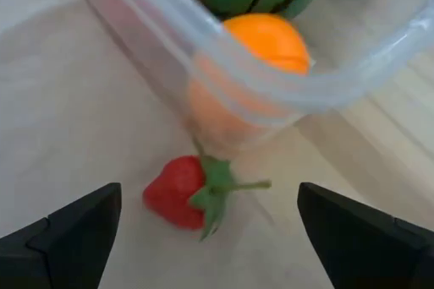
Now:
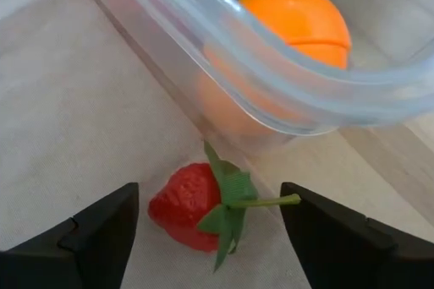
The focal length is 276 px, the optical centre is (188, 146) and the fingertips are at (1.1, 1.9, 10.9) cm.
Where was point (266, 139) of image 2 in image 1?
[246, 133]
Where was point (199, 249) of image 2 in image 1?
[187, 226]
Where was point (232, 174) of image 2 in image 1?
[216, 163]
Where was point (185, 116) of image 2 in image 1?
[176, 116]
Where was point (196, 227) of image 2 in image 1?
[185, 206]
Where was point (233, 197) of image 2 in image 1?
[216, 181]
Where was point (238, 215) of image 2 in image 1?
[222, 194]
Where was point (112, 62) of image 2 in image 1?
[110, 70]
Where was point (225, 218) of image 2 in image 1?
[209, 198]
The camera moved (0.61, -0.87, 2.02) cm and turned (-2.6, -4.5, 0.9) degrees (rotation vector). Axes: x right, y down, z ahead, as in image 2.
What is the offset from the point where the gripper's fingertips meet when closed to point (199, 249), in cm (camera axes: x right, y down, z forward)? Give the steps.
Match in image 1: (187, 226)
Lens distortion: small
With the camera's turn undone = (187, 226) rotated by (2.6, 4.5, -0.9) degrees = (210, 213)
Disparity in y = 213 - 249 = -36 px
Pixels from centre = 213 - 146 = 67 px
Depth = (focal length * move down - pixels from centre * move ahead) / disparity = (276 * (-0.87) - 67 * 2.02) / (-36) = (-240.12 - 135.34) / (-36) = -375.46 / (-36) = 10.4 cm
Right of the camera = (x - centre x) * depth / focal length = (199 - 188) * 10.4 / 276 = 0.4 cm
Down from the camera = (y - centre y) * depth / focal length = (249 - 146) * 10.4 / 276 = 3.9 cm
Offset = (right, down, depth) - fingertips = (0.4, 3.9, 10.4) - (1.1, 1.9, 10.9) = (-0.7, 2.0, -0.5) cm
Between the fingers? maybe
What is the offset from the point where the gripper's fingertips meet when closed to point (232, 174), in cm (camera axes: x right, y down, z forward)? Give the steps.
Match in image 1: (216, 163)
Lens distortion: small
With the camera's turn undone = (216, 163) rotated by (2.6, 4.5, -0.9) degrees = (238, 150)
Disparity in y = 150 - 174 = -24 px
Pixels from centre = 150 - 146 = 4 px
Depth = (focal length * move down - pixels from centre * move ahead) / disparity = (276 * (-0.87) - 4 * 2.02) / (-24) = (-240.12 - 8.08) / (-24) = -248.2 / (-24) = 10.3 cm
Right of the camera = (x - centre x) * depth / focal length = (232 - 188) * 10.3 / 276 = 1.6 cm
Down from the camera = (y - centre y) * depth / focal length = (174 - 146) * 10.3 / 276 = 1.0 cm
Offset = (right, down, depth) - fingertips = (1.6, 1.0, 10.3) - (1.1, 1.9, 10.9) = (0.5, -0.9, -0.6) cm
Between the fingers? yes
